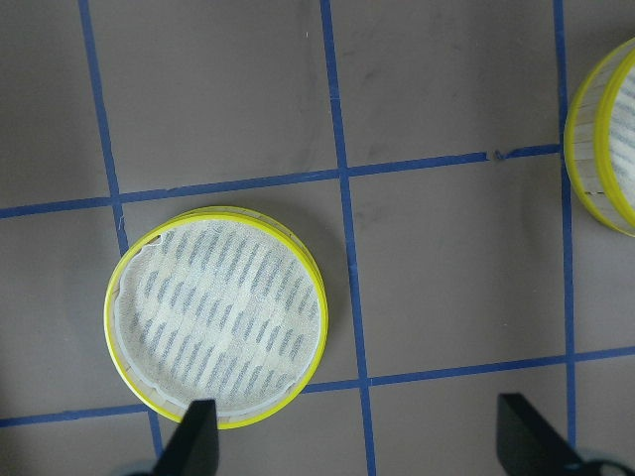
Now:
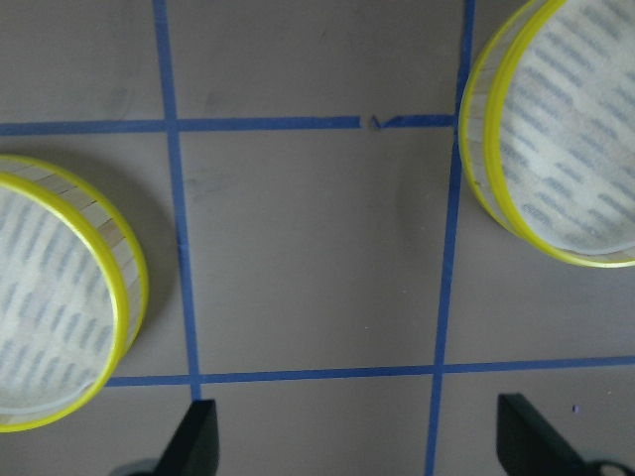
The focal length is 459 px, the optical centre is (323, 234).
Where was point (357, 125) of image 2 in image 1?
[485, 159]
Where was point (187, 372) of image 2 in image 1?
[357, 376]
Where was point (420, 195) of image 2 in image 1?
[539, 209]
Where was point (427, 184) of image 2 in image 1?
[544, 199]
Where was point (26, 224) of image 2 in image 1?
[242, 256]
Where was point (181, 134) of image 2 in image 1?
[350, 178]
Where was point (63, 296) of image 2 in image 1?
[267, 312]
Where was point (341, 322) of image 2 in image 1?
[483, 322]
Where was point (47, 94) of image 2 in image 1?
[252, 159]
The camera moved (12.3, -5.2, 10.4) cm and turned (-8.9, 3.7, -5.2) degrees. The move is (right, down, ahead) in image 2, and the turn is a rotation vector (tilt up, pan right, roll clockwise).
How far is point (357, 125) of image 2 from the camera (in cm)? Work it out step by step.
In image 1: (485, 159)
Lens distortion: small
Corrected for the turn = (485, 159) rotated by (8.9, -3.7, 5.2) degrees = (467, 100)
Disparity in x = 467 - 357 = 110 px
Pixels from centre = 467 - 323 = 144 px
Depth = (focal length * move right - pixels from centre * move ahead) / disparity = (459 * 12.3 - 144 * 10.4) / 110 = (5645.7 - 1497.6) / 110 = 4148.1 / 110 = 37.7 cm
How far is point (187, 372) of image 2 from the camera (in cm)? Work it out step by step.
In image 1: (357, 376)
Lens distortion: small
Corrected for the turn = (357, 376) rotated by (8.9, -3.7, 5.2) degrees = (317, 302)
Disparity in x = 317 - 187 = 130 px
Pixels from centre = 317 - 323 = -6 px
Depth = (focal length * move right - pixels from centre * move ahead) / disparity = (459 * 12.3 - (-6) * 10.4) / 130 = (5645.7 - (-62.4)) / 130 = 5708.1 / 130 = 43.9 cm
